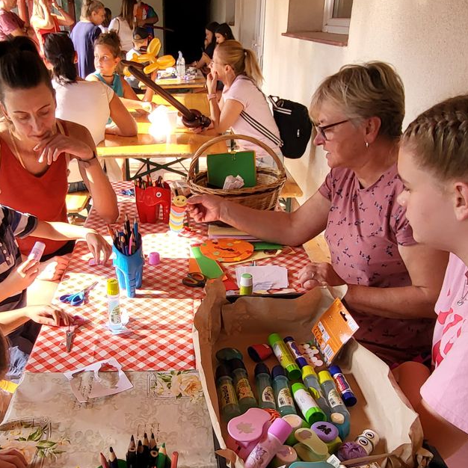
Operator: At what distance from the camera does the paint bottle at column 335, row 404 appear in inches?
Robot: Maybe 41 inches.
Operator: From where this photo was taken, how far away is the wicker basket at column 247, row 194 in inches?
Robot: I'd say 71 inches.
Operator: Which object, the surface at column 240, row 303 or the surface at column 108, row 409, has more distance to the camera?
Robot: The surface at column 240, row 303 is the more distant one.
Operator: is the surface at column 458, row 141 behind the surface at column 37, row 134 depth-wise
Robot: nope
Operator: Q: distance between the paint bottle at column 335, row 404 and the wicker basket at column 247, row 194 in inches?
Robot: They're about 36 inches apart.
